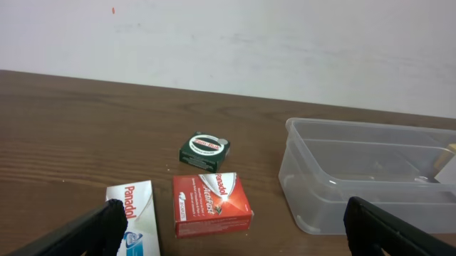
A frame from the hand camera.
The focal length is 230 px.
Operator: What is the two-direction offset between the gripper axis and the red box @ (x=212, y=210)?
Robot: Left: 1.9 centimeters / down: 12.6 centimeters.
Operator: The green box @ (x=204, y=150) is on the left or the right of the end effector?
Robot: Left.
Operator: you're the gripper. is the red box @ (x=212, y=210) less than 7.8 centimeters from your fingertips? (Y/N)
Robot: N.
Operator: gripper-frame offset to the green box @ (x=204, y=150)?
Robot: Left: 3.9 centimeters / down: 11.6 centimeters / forward: 23.8 centimeters.
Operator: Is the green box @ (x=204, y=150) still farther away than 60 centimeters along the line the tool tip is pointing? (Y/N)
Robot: N.
